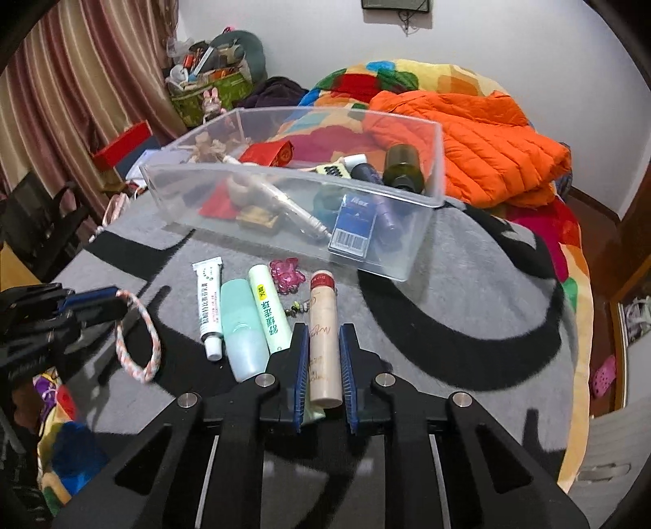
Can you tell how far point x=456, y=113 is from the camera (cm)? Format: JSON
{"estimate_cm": 41.3}

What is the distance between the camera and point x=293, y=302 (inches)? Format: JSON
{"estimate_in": 6.6}

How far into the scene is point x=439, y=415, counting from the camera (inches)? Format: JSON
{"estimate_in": 2.4}

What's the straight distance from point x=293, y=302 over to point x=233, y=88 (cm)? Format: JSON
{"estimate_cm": 180.4}

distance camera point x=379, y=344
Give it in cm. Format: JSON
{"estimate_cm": 14.4}

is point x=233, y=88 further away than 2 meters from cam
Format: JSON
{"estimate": false}

